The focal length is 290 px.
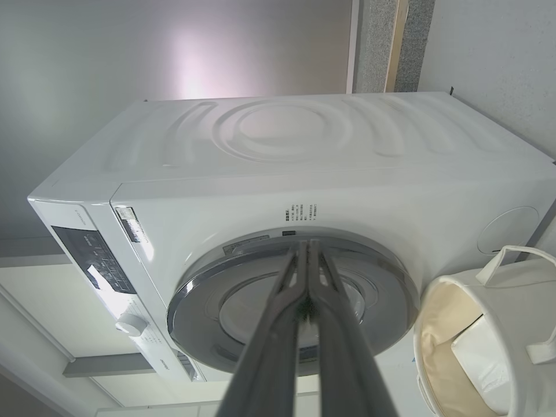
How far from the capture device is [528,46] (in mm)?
494

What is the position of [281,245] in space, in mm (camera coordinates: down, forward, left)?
(55, 418, -6)

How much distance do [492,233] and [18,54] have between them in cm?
165.6

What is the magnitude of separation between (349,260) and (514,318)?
241 millimetres

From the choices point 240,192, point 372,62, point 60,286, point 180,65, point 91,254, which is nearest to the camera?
point 240,192

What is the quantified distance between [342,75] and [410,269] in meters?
0.987

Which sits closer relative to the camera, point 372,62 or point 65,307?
point 372,62

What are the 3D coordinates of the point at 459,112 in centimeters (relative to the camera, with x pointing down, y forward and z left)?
(-22.8, 62.4, -42.7)

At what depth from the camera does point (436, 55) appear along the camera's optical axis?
2.643 feet

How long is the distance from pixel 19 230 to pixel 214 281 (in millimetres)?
1643

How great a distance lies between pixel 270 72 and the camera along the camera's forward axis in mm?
1204

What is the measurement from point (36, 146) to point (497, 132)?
1.710 meters

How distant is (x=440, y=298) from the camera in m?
0.550

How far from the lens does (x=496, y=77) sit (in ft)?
1.902

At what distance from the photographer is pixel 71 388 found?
6.357ft

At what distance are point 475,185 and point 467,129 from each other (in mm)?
208

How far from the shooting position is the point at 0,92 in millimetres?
1207

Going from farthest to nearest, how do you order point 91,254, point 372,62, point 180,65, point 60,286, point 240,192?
point 60,286
point 180,65
point 372,62
point 91,254
point 240,192

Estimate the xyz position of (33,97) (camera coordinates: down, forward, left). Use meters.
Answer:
(-0.451, 1.224, 0.993)

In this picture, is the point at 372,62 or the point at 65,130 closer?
the point at 372,62

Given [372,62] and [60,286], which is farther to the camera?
[60,286]

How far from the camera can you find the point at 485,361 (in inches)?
20.59

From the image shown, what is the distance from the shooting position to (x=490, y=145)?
485mm
